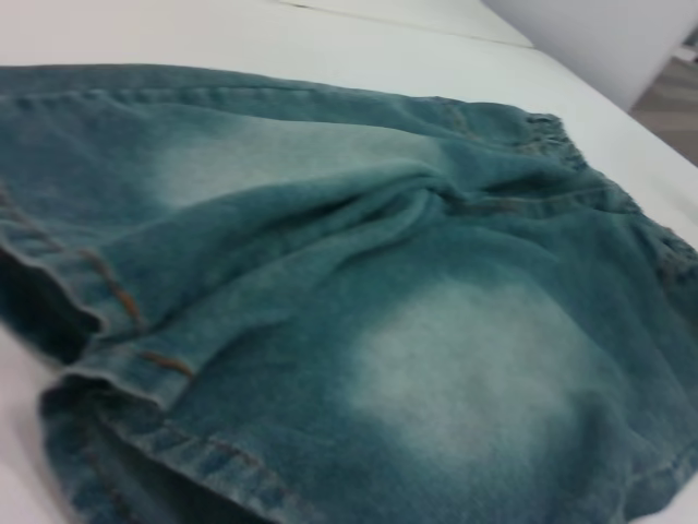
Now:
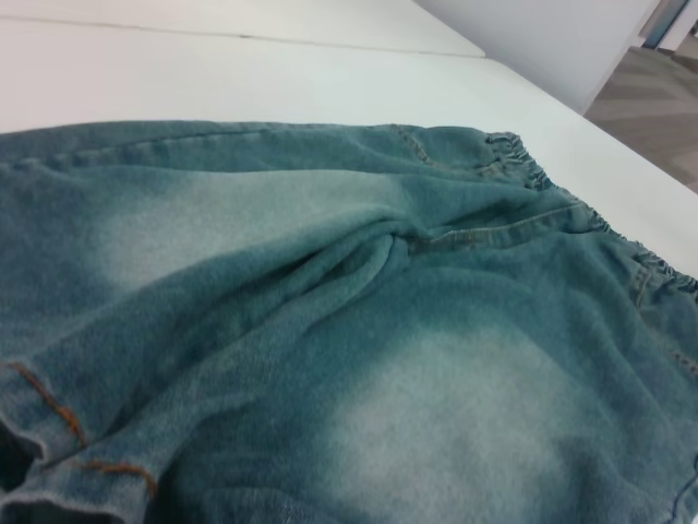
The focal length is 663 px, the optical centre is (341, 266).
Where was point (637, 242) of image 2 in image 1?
[668, 228]
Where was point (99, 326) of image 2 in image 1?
[158, 229]
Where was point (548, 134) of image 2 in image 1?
[591, 123]
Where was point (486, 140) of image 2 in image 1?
[528, 119]
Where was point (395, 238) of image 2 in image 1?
[432, 193]
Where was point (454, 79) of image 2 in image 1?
[501, 63]
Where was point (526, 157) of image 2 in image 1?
[565, 140]
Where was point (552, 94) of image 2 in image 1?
[599, 88]
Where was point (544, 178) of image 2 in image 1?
[582, 161]
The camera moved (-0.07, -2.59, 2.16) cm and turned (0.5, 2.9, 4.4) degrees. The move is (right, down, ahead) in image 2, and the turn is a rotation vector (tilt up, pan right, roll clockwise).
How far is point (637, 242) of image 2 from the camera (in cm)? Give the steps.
Same point in image 1: (668, 228)
Lens distortion: small
With the camera's turn undone = (668, 228) rotated by (-0.5, -2.9, -4.4) degrees = (624, 211)
Disparity in y = 211 − 242 = -31 px
Pixels from centre = 211 − 266 = -55 px
Depth = (focal length × move down − pixels from centre × move ahead) ÷ disparity = (663 × (-2.59) − (-55) × 2.16) ÷ (-31) = (-1717.17 − (-118.8)) ÷ (-31) = -1598.37 ÷ (-31) = 51.6 cm
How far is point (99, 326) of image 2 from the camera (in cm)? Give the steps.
Same point in image 1: (158, 229)
Lens distortion: small
With the camera's turn undone = (158, 229) rotated by (-0.5, -2.9, -4.4) degrees = (119, 250)
Disparity in y = 250 − 326 = -76 px
Pixels from centre = 250 − 266 = -16 px
Depth = (focal length × move down − pixels from centre × move ahead) ÷ disparity = (663 × (-2.59) − (-16) × 2.16) ÷ (-76) = (-1717.17 − (-34.56)) ÷ (-76) = -1682.61 ÷ (-76) = 22.1 cm
